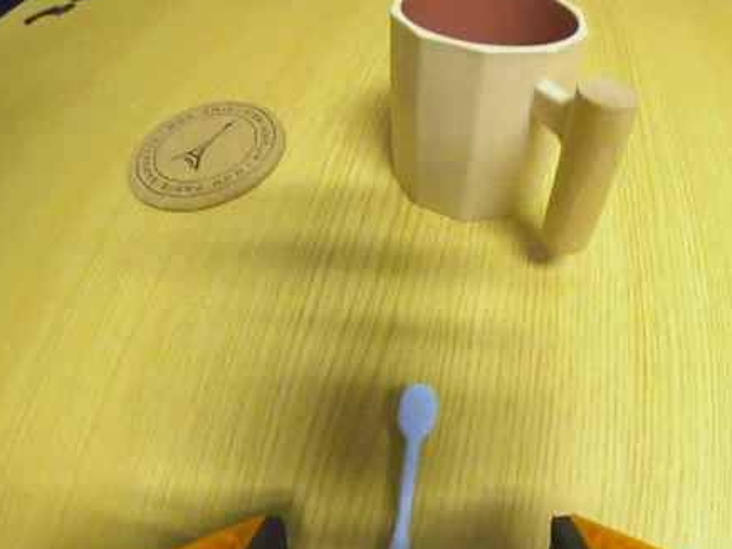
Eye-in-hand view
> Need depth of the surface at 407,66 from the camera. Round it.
8 in
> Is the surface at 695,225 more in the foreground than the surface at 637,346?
no
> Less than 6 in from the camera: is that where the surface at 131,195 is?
no
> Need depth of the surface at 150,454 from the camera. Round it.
7 in
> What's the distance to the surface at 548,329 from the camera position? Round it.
8 in
